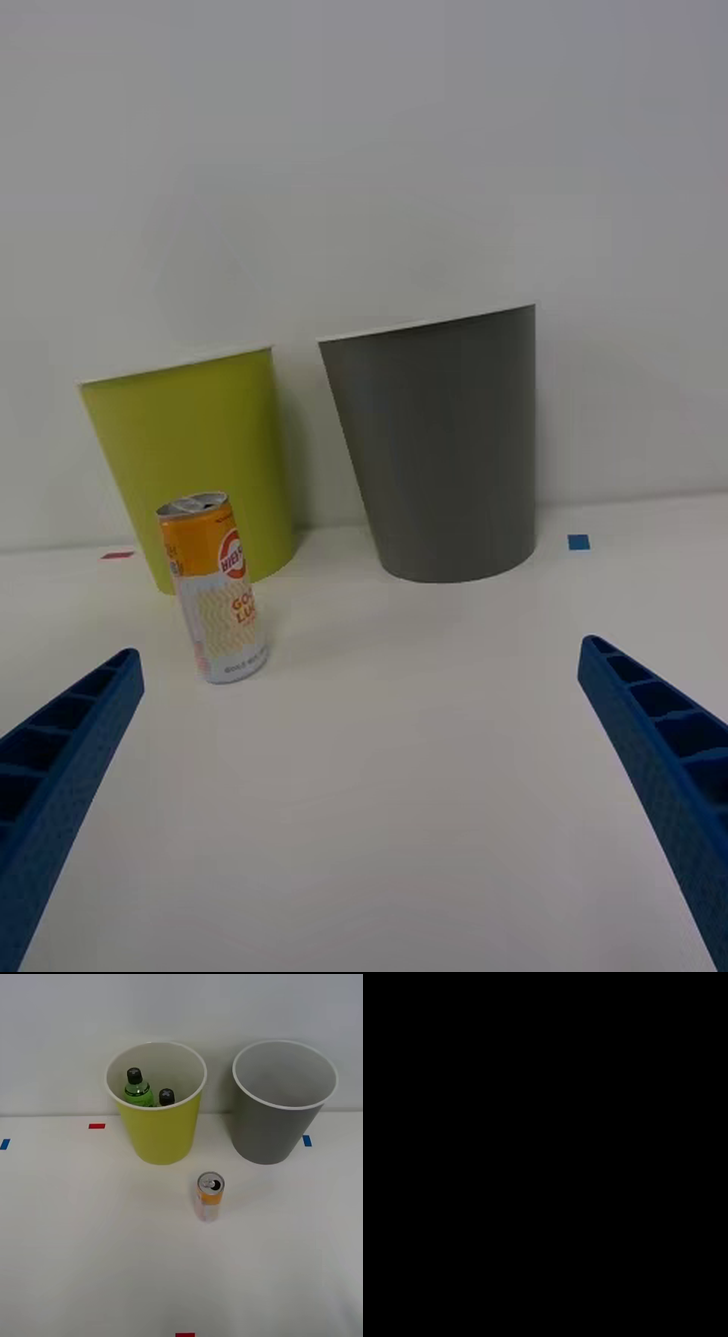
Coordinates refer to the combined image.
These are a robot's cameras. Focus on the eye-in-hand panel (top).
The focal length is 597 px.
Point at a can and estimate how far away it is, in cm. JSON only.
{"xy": [215, 608], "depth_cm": 41.7}
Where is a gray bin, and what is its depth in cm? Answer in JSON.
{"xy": [442, 450], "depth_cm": 49.1}
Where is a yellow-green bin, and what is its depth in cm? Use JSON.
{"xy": [189, 456], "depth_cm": 55.2}
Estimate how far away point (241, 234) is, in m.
0.652
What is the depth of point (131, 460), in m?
0.558
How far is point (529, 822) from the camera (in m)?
0.279
